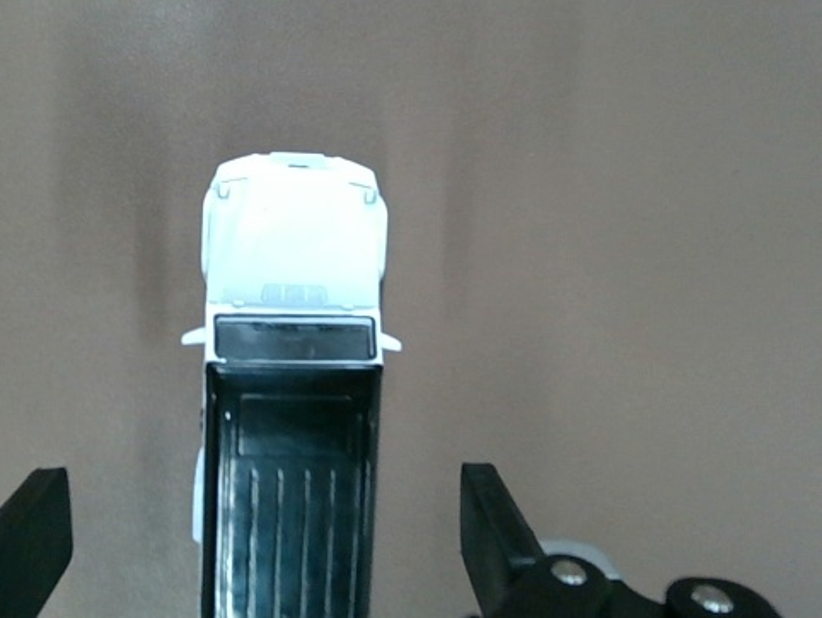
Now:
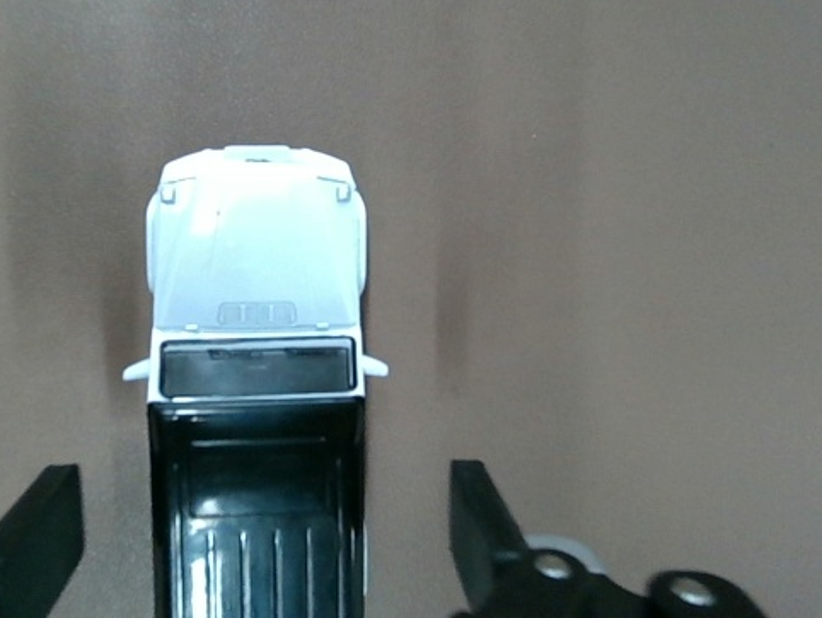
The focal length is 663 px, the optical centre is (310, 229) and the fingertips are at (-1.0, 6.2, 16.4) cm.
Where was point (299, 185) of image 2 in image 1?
[333, 189]
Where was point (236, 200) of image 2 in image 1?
[280, 199]
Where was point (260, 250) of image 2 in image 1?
[298, 239]
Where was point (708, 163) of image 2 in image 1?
[682, 180]
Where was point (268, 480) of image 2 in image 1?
[301, 429]
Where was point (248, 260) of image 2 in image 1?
[288, 249]
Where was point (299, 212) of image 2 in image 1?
[332, 212]
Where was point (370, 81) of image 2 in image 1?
[394, 100]
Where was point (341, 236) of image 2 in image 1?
[366, 233]
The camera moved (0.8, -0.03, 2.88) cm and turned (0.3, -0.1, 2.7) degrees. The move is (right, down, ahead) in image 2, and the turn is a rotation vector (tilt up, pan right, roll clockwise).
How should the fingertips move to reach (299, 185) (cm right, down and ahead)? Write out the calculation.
Same point in image 1: (333, 189)
Lens distortion: small
Without the rotation = (333, 189) rotated by (-0.3, 0.1, -2.7) degrees = (332, 191)
Parallax in x = 332 - 299 = 33 px
Pixels from centre = 332 - 310 = 22 px
Depth = (focal length · move right - pixels from centre · move ahead) / parallax = (663 · 0.8 - 22 · 2.88) / 33 = (530.4 - 63.36) / 33 = 467.04 / 33 = 14.2 cm
Right of the camera = (x - centre x) · depth / focal length = (299 - 310) · 14.2 / 663 = -0.2 cm
Down from the camera = (y - centre y) · depth / focal length = (185 - 229) · 14.2 / 663 = -0.9 cm
Offset = (right, down, depth) - fingertips = (-0.2, -0.9, 14.2) - (-1.0, 6.2, 16.4) = (0.8, -7.1, -2.2) cm
Between the fingers? no
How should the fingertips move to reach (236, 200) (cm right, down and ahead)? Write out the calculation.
Same point in image 1: (280, 199)
Lens distortion: small
Without the rotation = (280, 199) rotated by (-0.3, 0.1, -2.7) degrees = (280, 204)
Parallax in x = 280 - 236 = 44 px
Pixels from centre = 280 - 310 = -30 px
Depth = (focal length · move right - pixels from centre · move ahead) / parallax = (663 · 0.8 - (-30) · 2.88) / 44 = (530.4 - (-86.4)) / 44 = 616.8 / 44 = 14.0 cm
Right of the camera = (x - centre x) · depth / focal length = (236 - 310) · 14.0 / 663 = -1.6 cm
Down from the camera = (y - centre y) · depth / focal length = (200 - 229) · 14.0 / 663 = -0.6 cm
Offset = (right, down, depth) - fingertips = (-1.6, -0.6, 14.0) - (-1.0, 6.2, 16.4) = (-0.6, -6.8, -2.4) cm
Between the fingers? no
